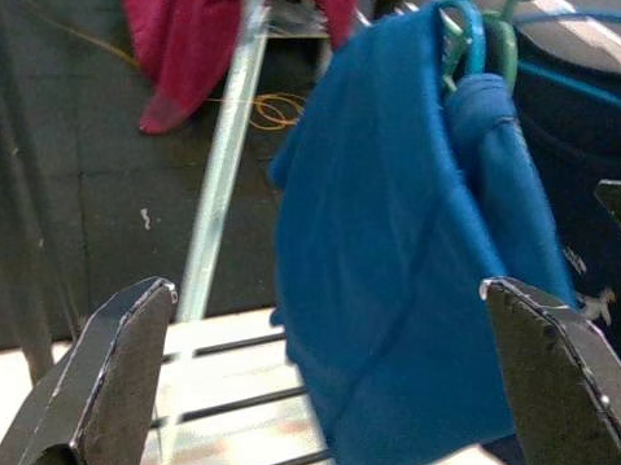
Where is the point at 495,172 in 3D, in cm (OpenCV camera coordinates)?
(7.9, -2.5, 22.8)

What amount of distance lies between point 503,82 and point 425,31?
5.7cm

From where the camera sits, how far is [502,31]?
0.964 feet

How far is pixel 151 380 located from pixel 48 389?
0.92 inches

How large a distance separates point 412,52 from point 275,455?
735 millimetres

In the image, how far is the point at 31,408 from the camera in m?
0.071

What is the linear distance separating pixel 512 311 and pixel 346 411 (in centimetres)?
32.8

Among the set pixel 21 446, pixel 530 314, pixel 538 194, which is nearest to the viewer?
pixel 21 446

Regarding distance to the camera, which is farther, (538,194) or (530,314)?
(538,194)

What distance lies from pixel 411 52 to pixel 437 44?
14 millimetres

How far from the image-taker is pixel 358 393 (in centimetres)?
37.8

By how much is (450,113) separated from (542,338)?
0.602 feet

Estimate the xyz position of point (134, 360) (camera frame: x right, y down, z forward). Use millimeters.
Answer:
(-29, 21, 86)

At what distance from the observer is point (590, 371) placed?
0.077 m

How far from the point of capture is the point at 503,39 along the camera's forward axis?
0.962 feet

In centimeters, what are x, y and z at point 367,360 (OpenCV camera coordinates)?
(3.8, 8.5, 35.1)

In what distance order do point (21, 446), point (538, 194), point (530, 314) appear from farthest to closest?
point (538, 194)
point (530, 314)
point (21, 446)

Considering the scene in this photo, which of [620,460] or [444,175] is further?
[444,175]

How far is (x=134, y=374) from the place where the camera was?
0.085 meters

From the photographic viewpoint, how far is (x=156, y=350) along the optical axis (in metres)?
0.099

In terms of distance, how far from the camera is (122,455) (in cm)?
7.9

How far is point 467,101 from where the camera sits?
24.6cm
